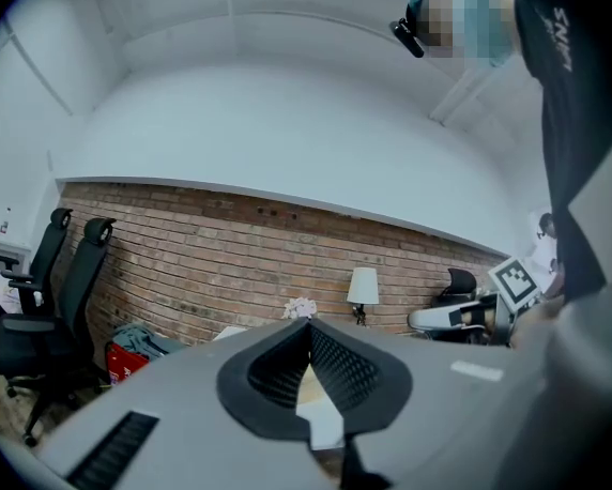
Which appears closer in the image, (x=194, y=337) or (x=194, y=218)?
(x=194, y=337)

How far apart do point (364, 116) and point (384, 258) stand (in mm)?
1073

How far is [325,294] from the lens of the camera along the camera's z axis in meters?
0.846

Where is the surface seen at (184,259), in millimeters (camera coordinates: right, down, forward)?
(-655, 83, 753)

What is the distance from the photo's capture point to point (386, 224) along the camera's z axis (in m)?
0.993

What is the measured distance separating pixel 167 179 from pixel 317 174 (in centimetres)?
83.3

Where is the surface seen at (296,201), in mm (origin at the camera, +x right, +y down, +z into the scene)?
(-47, -227, 825)

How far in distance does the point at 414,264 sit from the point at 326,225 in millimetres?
666

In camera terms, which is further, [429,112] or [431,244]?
[429,112]

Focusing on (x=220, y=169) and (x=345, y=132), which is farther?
(x=345, y=132)

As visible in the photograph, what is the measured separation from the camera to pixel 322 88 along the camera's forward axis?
3.272 ft

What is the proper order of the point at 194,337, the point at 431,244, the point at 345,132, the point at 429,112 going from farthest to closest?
the point at 429,112 → the point at 431,244 → the point at 345,132 → the point at 194,337

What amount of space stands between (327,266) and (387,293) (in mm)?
417

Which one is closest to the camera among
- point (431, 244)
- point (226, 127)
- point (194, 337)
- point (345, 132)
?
point (194, 337)

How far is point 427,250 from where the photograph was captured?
102.0 cm

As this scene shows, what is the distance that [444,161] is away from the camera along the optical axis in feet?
3.553

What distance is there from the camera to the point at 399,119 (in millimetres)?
1078

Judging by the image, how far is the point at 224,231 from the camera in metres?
0.819

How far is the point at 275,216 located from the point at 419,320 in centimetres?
80.8

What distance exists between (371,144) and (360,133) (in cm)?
11.9

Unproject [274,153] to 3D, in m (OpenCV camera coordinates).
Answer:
(-0.172, -0.501, 0.801)

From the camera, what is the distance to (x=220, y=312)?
2.420ft

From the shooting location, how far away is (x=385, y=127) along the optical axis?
39.86 inches
